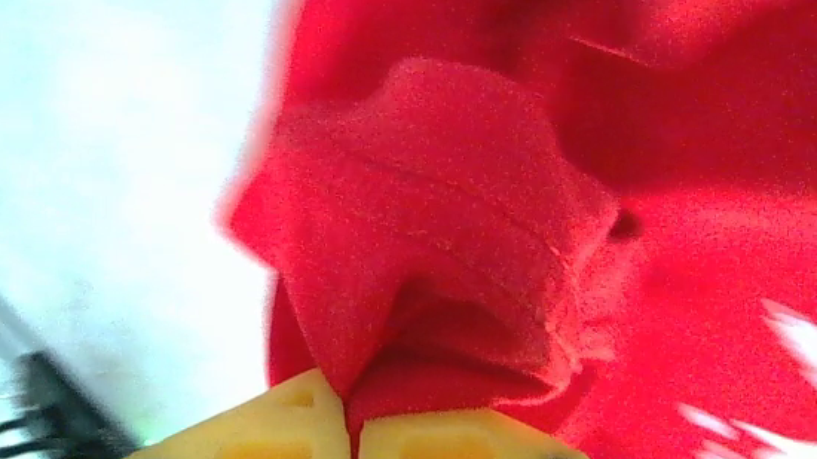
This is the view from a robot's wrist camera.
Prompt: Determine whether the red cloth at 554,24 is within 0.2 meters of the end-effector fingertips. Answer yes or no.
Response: Yes

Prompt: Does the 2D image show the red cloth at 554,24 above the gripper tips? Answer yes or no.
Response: Yes

